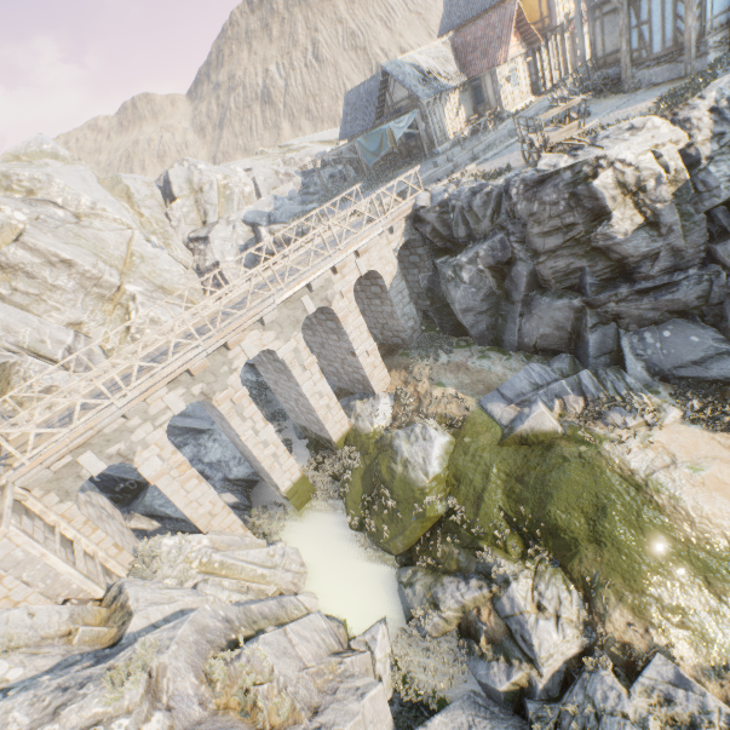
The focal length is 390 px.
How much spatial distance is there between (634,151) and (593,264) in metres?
3.47

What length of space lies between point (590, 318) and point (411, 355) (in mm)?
7551

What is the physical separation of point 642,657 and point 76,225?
33.4 metres

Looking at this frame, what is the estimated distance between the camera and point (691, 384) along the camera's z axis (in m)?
13.0

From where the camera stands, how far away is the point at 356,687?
861 cm

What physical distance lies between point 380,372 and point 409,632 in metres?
10.2

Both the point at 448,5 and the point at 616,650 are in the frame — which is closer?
the point at 616,650

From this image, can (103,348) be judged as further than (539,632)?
Yes

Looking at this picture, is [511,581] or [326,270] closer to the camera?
[511,581]

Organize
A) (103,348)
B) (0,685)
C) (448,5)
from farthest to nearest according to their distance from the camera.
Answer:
(448,5) → (103,348) → (0,685)

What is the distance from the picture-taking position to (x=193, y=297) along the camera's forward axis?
94.2ft

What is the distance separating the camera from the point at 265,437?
1495cm

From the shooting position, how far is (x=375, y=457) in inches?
635

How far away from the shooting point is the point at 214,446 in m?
19.4

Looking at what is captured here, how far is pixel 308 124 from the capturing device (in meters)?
79.1

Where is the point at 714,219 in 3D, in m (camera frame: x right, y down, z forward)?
(10.65, -4.42, 11.95)

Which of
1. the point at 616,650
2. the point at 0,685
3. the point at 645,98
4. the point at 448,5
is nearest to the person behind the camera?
the point at 0,685

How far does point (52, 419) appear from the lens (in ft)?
42.3

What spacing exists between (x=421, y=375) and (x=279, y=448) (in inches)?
280

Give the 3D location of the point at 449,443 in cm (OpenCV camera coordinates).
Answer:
(319, 298, 1471)

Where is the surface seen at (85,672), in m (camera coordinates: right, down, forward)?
(-4.64, 5.10, 6.38)

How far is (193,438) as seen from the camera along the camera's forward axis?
1923cm

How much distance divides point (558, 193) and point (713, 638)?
12.5 meters
